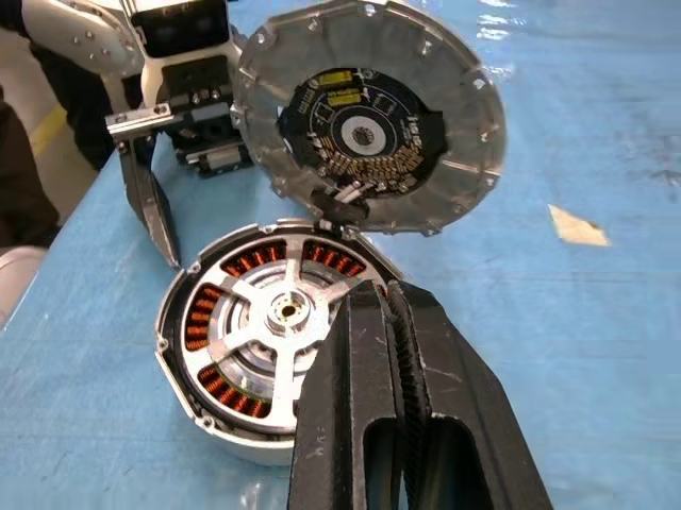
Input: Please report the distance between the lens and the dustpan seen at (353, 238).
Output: no dustpan in this image
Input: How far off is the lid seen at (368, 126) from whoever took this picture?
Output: roughly 13.9 cm
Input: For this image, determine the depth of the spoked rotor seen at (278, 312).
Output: roughly 15.2 cm
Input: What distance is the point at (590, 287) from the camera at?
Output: roughly 19.5 cm
